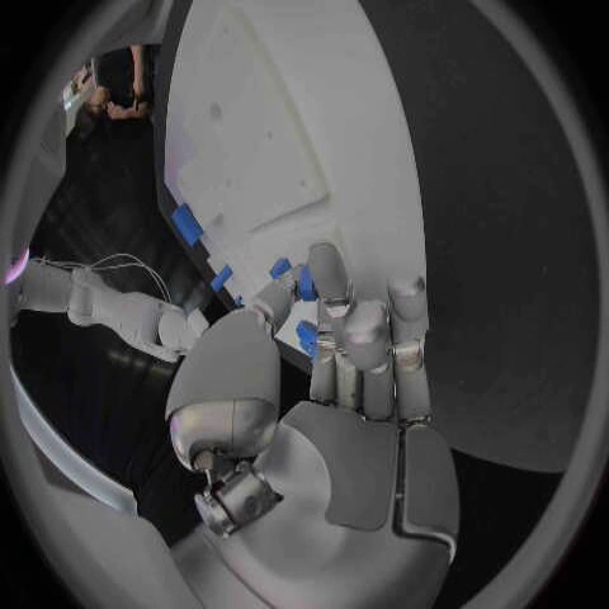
From the viewpoint of this photo, the spot at <311, 320> is 221 mm away.
From the viewpoint of this photo, the spot at <437, 383> is 145 mm away.
From the viewpoint of this photo, the spot at <209, 188> is 162 mm away.
From the viewpoint of this photo, the spot at <357, 141> is 67 mm away.
From the viewpoint of this photo, the spot at <293, 206> is 107 mm away.
